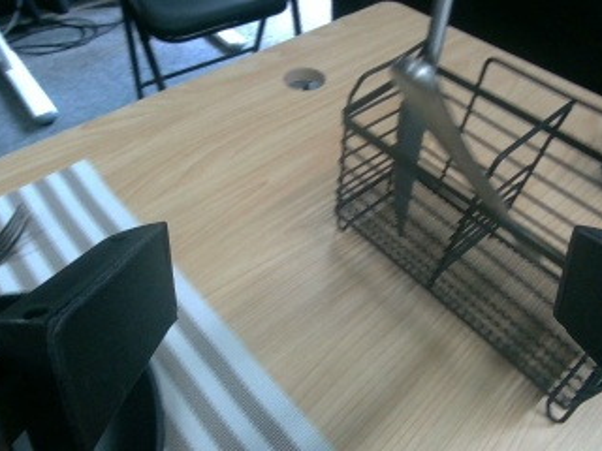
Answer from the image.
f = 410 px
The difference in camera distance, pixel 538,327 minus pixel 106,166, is -112mm.
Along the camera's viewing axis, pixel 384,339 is 283mm out.
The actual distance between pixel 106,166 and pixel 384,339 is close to 299mm.
